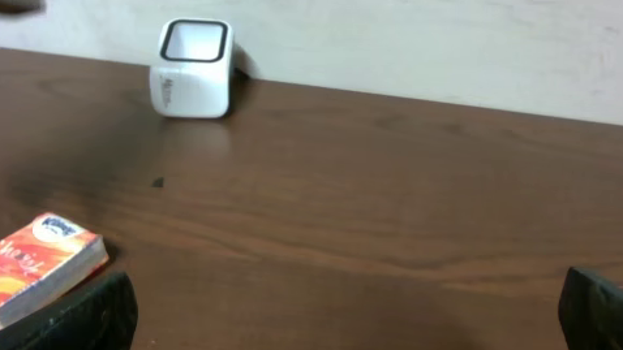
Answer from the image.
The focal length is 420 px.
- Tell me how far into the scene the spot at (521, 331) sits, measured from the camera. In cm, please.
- 28.0 centimetres.
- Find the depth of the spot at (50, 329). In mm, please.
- 74 millimetres.
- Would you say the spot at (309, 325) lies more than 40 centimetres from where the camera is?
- Nope.
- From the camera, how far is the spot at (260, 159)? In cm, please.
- 43.9 centimetres.
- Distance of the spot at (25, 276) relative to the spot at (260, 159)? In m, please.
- 0.222 metres.
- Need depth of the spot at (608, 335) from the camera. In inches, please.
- 3.0 inches.
